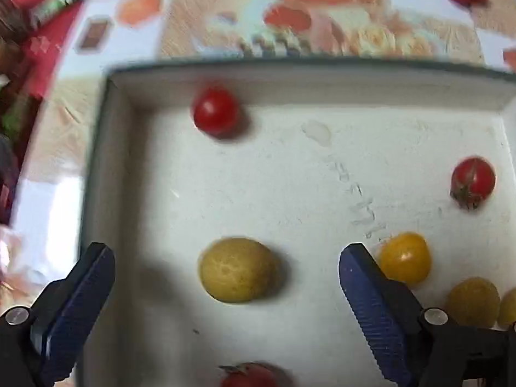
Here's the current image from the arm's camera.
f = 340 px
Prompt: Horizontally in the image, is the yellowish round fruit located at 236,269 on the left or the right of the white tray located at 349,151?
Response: Left

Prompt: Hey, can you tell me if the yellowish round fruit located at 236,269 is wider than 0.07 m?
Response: No

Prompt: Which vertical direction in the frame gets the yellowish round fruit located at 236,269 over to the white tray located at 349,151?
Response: Up

